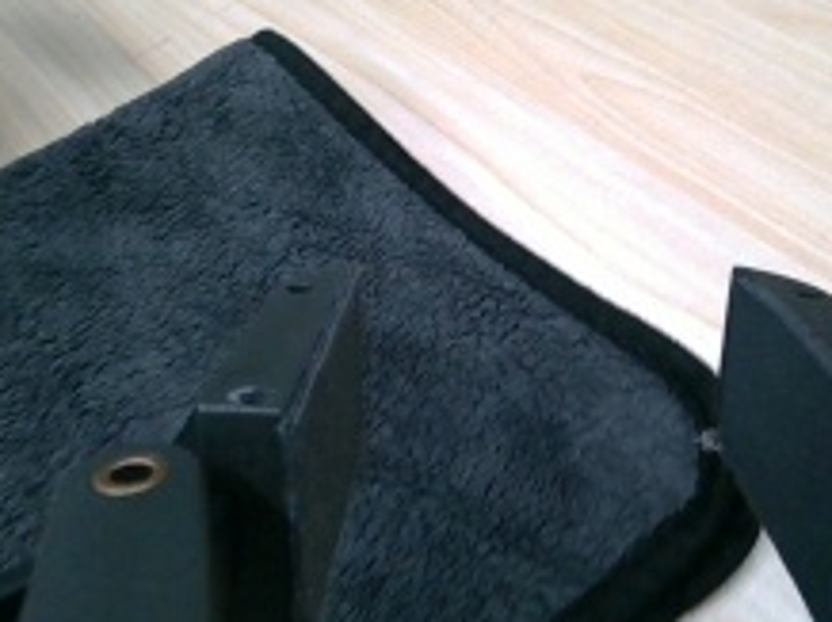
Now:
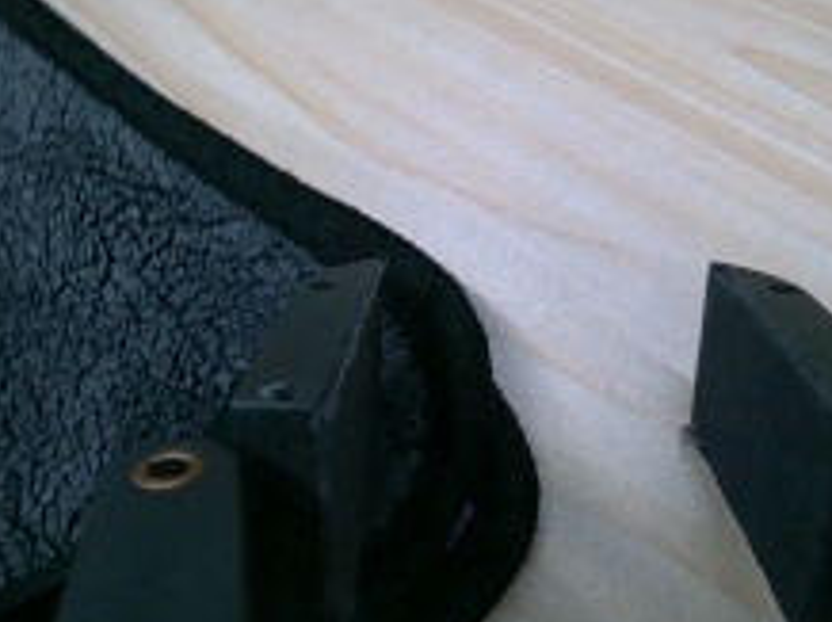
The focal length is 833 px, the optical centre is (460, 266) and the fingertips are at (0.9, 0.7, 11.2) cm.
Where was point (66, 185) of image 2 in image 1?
[440, 280]
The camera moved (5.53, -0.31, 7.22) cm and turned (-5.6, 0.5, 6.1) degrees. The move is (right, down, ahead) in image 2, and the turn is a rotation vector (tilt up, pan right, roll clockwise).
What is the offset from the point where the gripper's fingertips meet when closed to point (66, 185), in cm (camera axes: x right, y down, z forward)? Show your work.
Match in image 1: (440, 280)
Lens distortion: small
With the camera's turn undone = (440, 280) rotated by (5.6, -0.5, -6.1) degrees = (430, 201)
Shift in x = 430 - 66 = 364 px
Pixels from centre = 430 - 460 = -30 px
Depth = (focal length · move right - pixels from centre · move ahead) / shift = (833 · 5.53 - (-30) · 7.22) / 364 = (4606.49 - (-216.6)) / 364 = 4823.09 / 364 = 13.3 cm
Right of the camera = (x - centre x) · depth / focal length = (66 - 460) · 13.3 / 833 = -6.3 cm
Down from the camera = (y - centre y) · depth / focal length = (185 - 266) · 13.3 / 833 = -1.3 cm
From the fingertips = (right, down, depth) - fingertips = (-6.3, -1.3, 13.3) - (0.9, 0.7, 11.2) = (-7.2, -2.0, 2.1) cm
Would the fingertips close on that exact spot? no
